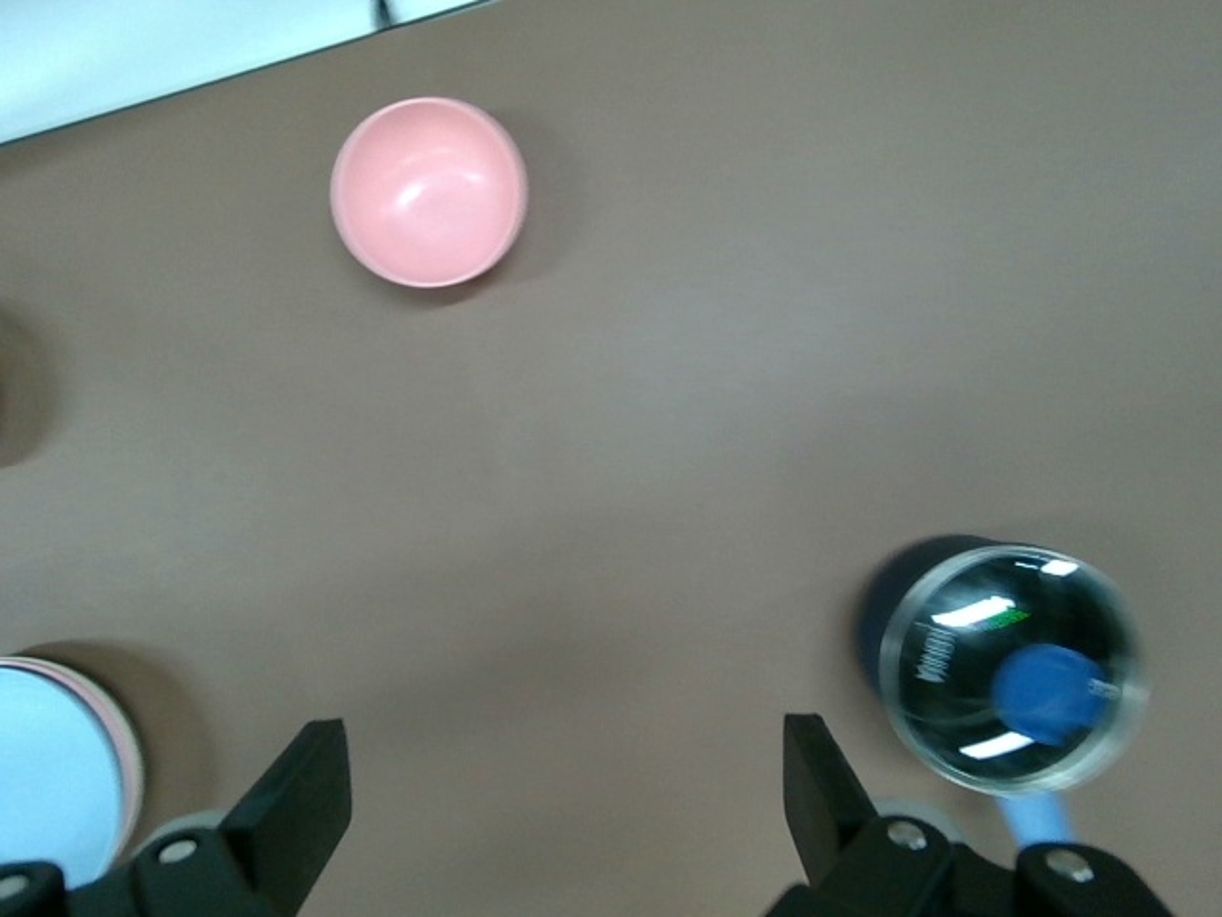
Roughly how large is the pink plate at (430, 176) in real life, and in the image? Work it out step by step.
Real size ≈ 14.3 cm
Edge pixels: (331, 191), (526, 191)
Apparent size = 526 − 331 = 195 px
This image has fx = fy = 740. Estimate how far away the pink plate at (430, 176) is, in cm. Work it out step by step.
Depth = focal length × real size / apparent size = 740 × 14.3 / 195 = 54.3 cm
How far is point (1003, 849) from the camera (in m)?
0.584
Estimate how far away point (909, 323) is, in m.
0.585
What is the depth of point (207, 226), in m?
0.588
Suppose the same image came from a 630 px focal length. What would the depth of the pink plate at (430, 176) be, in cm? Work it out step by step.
Depth = focal length × real size / apparent size = 630 × 14.3 / 195 = 46.2 cm
